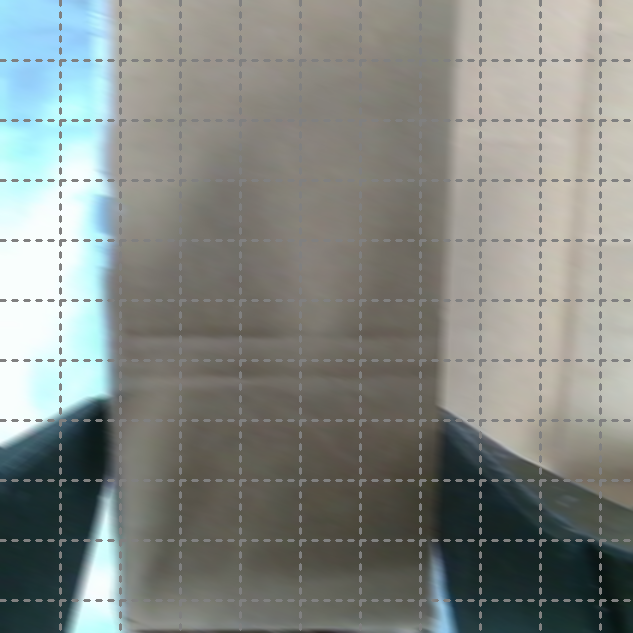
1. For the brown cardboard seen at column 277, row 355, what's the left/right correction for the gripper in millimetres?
4 mm to the right to line up with the brown cardboard seen at column 277, row 355.
